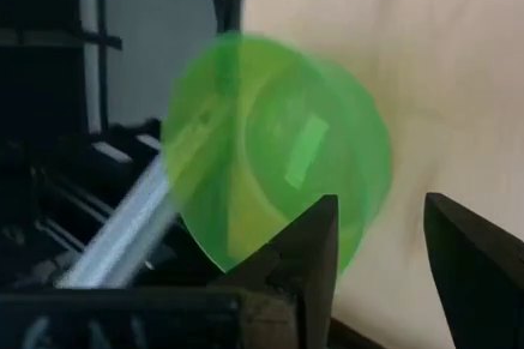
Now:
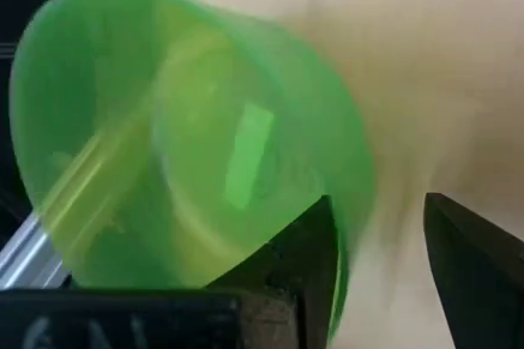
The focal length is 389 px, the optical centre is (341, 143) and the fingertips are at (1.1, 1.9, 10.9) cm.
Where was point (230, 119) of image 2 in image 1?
[297, 124]
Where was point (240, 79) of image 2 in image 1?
[308, 98]
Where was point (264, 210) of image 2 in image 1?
[312, 188]
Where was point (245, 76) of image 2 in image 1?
[315, 99]
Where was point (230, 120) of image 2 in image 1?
[297, 125]
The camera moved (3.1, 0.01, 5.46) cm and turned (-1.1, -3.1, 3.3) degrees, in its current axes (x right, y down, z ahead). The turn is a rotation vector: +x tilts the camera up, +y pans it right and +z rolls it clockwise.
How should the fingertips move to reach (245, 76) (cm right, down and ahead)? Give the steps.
Same point in image 1: (315, 99)
Lens distortion: small
Corrected for the turn = (315, 99) rotated by (1.1, 3.1, -3.3) degrees = (333, 92)
Disparity in x = 333 - 245 = 88 px
Pixels from centre = 333 - 341 = -8 px
Depth = (focal length * move right - pixels from centre * move ahead) / disparity = (389 * 3.1 - (-8) * 5.46) / 88 = (1205.9 - (-43.68)) / 88 = 1249.58 / 88 = 14.2 cm
Right of the camera = (x - centre x) * depth / focal length = (245 - 341) * 14.2 / 389 = -3.5 cm
Down from the camera = (y - centre y) * depth / focal length = (76 - 143) * 14.2 / 389 = -2.4 cm
Offset = (right, down, depth) - fingertips = (-3.5, -2.4, 14.2) - (1.1, 1.9, 10.9) = (-4.6, -4.3, 3.3) cm
Would closing now pinch that exact spot? no
